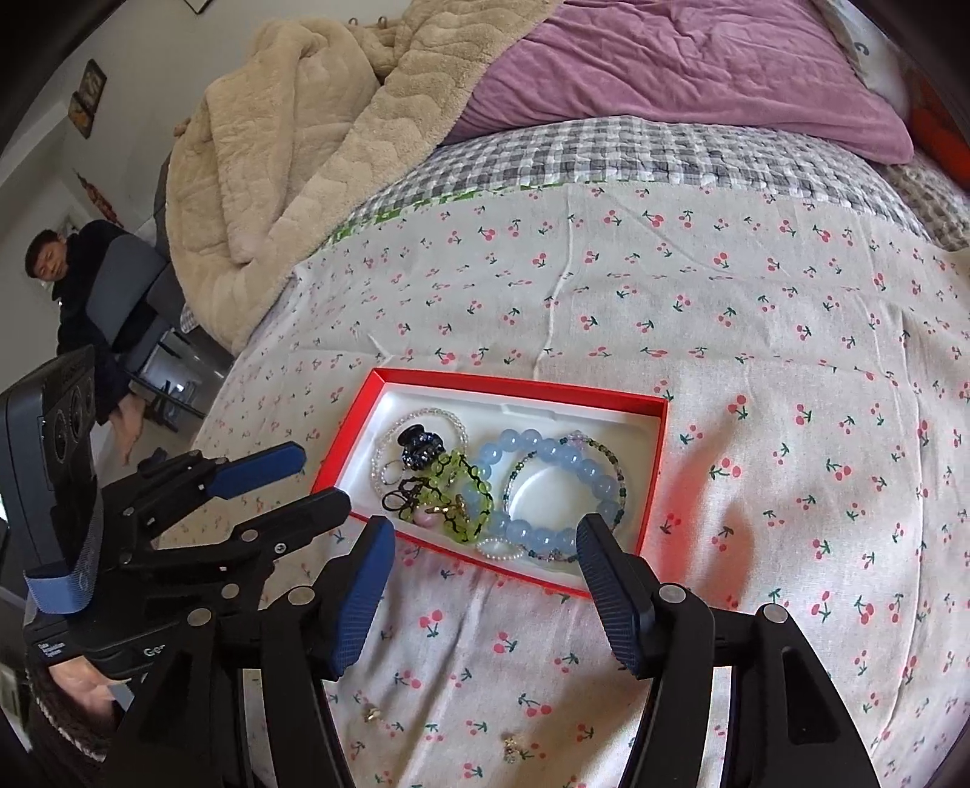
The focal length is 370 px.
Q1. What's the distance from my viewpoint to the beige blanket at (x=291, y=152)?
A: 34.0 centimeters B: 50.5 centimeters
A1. B

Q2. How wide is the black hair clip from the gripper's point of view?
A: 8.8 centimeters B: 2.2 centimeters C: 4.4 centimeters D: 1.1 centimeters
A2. B

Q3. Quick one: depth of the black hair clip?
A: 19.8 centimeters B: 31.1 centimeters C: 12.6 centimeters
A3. A

